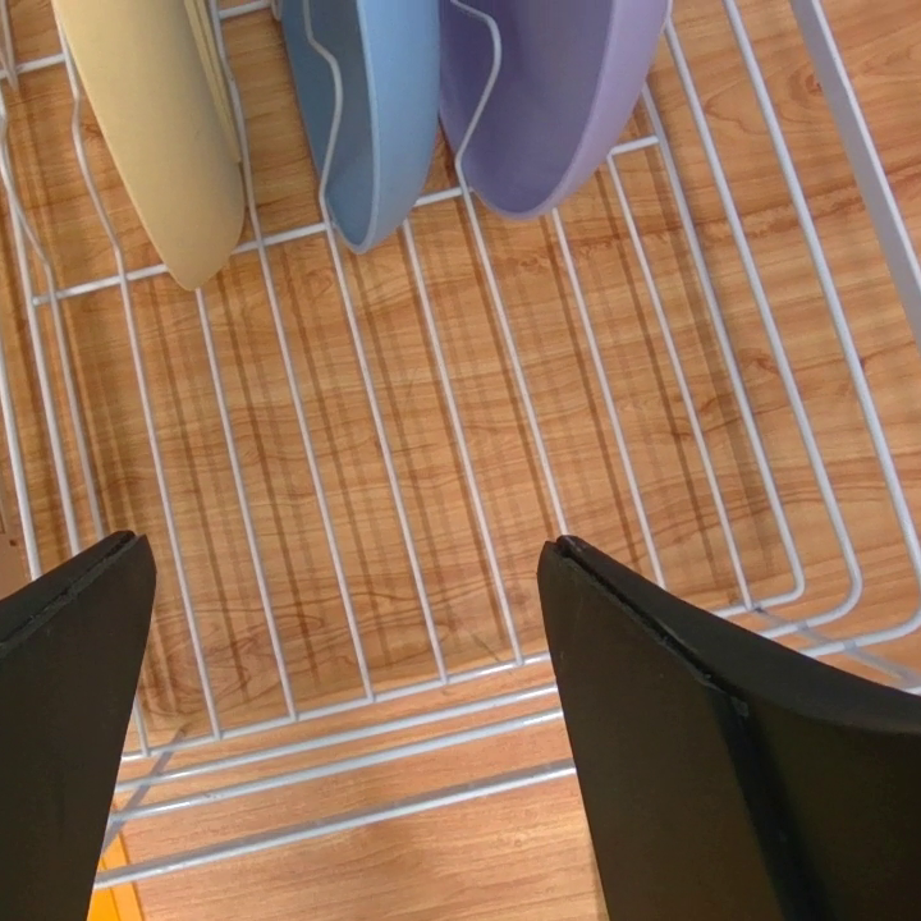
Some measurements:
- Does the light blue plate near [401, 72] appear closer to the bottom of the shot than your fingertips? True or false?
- False.
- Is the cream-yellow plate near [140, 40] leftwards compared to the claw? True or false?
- True.
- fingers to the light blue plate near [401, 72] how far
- Approx. 13.1 centimetres.
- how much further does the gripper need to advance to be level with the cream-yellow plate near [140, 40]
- Approx. 12.3 centimetres.
